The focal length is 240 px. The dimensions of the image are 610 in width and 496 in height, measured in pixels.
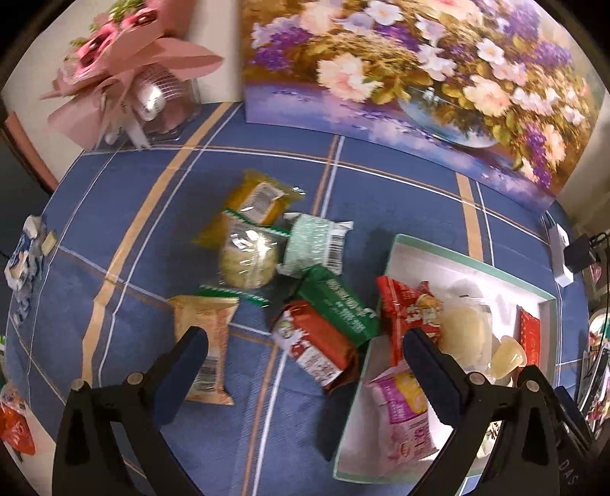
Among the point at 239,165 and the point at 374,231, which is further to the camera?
the point at 239,165

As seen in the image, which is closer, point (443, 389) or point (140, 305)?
point (443, 389)

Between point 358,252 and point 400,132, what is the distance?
20.4 centimetres

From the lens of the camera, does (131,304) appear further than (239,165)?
No

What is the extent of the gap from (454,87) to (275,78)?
0.253 meters

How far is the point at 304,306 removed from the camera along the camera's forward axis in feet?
0.581

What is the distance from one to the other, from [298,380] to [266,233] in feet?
0.435

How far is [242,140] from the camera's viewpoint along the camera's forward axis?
0.313 metres

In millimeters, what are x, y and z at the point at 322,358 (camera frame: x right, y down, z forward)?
(14, 71, 162)

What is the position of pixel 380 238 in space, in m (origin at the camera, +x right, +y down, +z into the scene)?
(0.084, -0.026, 0.247)

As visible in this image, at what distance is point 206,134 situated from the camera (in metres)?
0.324

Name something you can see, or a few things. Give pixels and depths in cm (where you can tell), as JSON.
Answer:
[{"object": "pink bouquet", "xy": [126, 65]}, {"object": "box", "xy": [469, 260], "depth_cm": 20.8}, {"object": "red-brown packet", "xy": [317, 340], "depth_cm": 16.2}, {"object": "tan packet", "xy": [212, 335]}, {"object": "round rice cracker", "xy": [248, 260], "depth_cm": 18.9}, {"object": "green packet", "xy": [337, 305], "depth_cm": 17.3}]

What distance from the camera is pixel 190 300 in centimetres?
18.1

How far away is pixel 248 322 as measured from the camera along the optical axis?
20.9 cm

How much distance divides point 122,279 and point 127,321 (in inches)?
2.14

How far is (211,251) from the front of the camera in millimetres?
237

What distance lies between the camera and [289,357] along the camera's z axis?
0.197 metres

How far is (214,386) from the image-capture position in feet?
0.527
